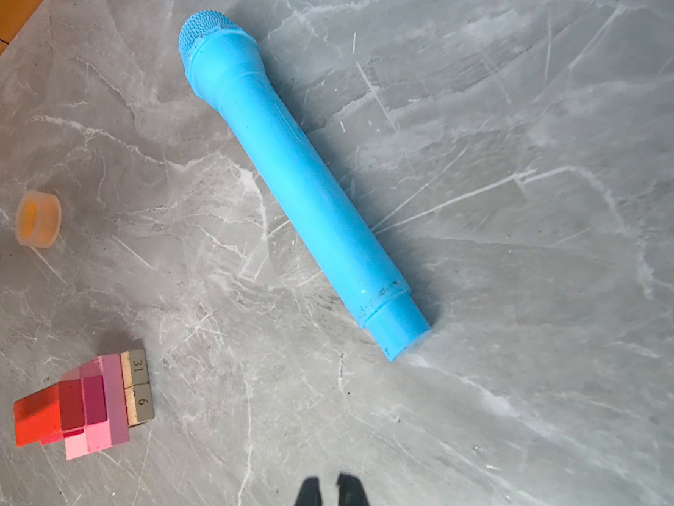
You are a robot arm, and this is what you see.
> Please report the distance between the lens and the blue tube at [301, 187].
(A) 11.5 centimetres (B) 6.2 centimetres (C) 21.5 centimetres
C
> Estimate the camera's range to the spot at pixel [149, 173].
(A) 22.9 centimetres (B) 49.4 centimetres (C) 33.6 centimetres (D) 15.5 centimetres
C
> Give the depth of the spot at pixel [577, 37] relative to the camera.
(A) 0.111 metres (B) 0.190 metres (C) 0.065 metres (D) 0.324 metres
B
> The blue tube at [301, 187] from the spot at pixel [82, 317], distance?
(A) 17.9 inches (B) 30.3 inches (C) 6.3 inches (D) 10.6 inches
D
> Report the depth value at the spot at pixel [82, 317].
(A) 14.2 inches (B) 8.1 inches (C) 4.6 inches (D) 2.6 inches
A
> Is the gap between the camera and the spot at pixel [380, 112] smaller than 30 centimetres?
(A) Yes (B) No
A
